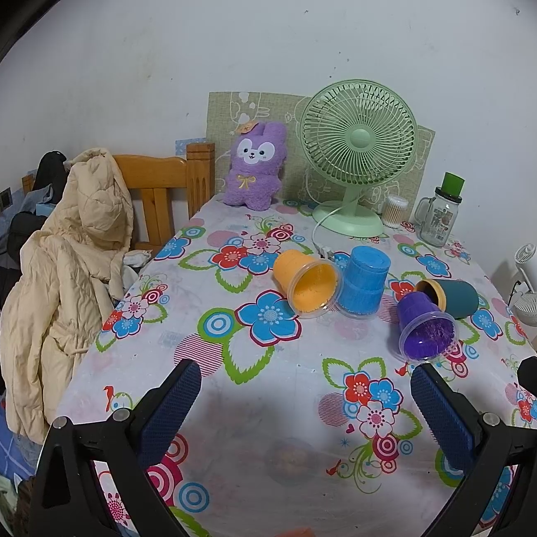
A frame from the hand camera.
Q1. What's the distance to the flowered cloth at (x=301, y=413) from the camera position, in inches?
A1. It's 8.9 inches away.

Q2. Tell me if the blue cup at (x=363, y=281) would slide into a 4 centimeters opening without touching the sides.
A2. No

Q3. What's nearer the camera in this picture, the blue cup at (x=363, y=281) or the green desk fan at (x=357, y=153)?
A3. The blue cup is nearer.

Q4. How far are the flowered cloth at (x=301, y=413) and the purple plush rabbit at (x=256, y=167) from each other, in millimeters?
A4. They're about 505 millimeters apart.

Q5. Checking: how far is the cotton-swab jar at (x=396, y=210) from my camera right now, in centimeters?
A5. 59.6 centimeters from the camera.

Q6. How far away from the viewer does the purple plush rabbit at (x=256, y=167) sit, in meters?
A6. Around 0.522 meters.

